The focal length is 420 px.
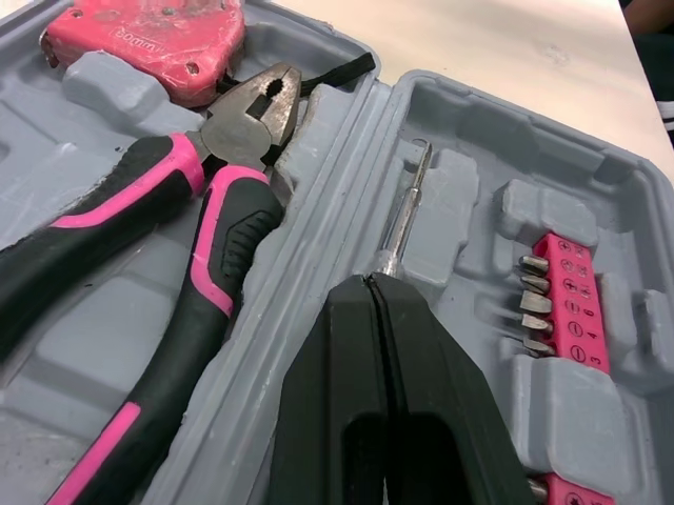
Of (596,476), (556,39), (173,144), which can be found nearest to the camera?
(596,476)

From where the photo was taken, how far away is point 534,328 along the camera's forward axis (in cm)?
12.0

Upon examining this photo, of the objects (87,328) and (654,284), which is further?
(654,284)

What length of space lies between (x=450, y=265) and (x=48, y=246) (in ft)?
0.34

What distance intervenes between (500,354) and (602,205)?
0.09m

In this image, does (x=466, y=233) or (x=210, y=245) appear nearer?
(x=210, y=245)

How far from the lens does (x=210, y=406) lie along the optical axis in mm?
87

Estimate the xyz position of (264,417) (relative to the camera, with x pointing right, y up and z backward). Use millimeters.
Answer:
(-15, -36, -90)

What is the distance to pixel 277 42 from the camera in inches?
6.90

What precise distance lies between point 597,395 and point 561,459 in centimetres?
2.1

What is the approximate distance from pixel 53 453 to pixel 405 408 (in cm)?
7.5

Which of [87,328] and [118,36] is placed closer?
[87,328]

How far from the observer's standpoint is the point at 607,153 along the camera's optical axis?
0.16 metres

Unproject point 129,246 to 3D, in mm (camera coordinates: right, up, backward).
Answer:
(-58, 1, -115)

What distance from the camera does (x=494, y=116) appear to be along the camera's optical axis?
0.16m

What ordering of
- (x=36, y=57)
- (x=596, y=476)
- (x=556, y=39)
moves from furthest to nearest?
1. (x=556, y=39)
2. (x=36, y=57)
3. (x=596, y=476)

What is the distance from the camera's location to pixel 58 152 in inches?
4.75

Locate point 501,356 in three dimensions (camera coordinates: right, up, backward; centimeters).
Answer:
(4.7, -3.0, -11.8)

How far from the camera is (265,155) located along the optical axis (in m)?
0.13

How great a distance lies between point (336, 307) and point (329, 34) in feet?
0.45

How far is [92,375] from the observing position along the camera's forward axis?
93 millimetres

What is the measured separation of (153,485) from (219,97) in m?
0.13

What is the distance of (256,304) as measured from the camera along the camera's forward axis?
0.10 m
